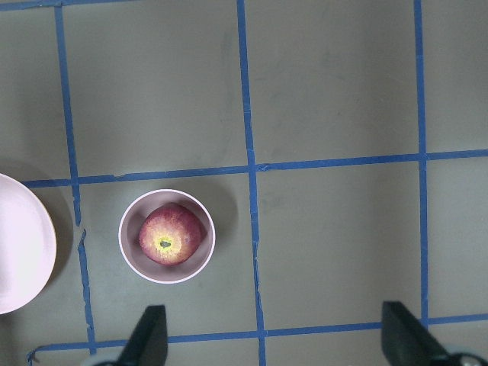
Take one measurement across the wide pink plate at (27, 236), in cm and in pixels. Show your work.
Real size ≈ 15.3 cm
Opposite edges: (28, 189), (28, 302)
Size in the image = 302 − 189 = 113 px
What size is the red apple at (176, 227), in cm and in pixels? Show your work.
Real size ≈ 7.9 cm
Opposite edges: (148, 256), (192, 212)
Size in the image = √((192 − 148)² + (256 − 212)²) = 62 px
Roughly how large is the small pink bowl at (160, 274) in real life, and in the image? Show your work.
Real size ≈ 12.3 cm
Opposite edges: (118, 236), (214, 236)
Size in the image = 214 − 118 = 96 px
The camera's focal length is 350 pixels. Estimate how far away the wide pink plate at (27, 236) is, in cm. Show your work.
Depth = focal length × real size / size in the image = 350 × 15.3 / 113 = 47.4 cm
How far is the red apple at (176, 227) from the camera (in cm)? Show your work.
Depth = focal length × real size / size in the image = 350 × 7.9 / 62 = 44.6 cm
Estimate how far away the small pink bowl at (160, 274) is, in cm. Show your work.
Depth = focal length × real size / size in the image = 350 × 12.3 / 96 = 44.8 cm
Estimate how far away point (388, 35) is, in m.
0.472
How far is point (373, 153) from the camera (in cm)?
48.7
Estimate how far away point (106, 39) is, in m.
0.469
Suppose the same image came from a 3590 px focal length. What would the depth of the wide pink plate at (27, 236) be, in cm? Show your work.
Depth = focal length × real size / size in the image = 3590 × 15.3 / 113 = 486.1 cm
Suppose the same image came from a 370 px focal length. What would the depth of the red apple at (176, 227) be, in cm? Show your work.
Depth = focal length × real size / size in the image = 370 × 7.9 / 62 = 47.1 cm
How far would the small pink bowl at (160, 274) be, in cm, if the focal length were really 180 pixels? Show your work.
Depth = focal length × real size / size in the image = 180 × 12.3 / 96 = 23.1 cm
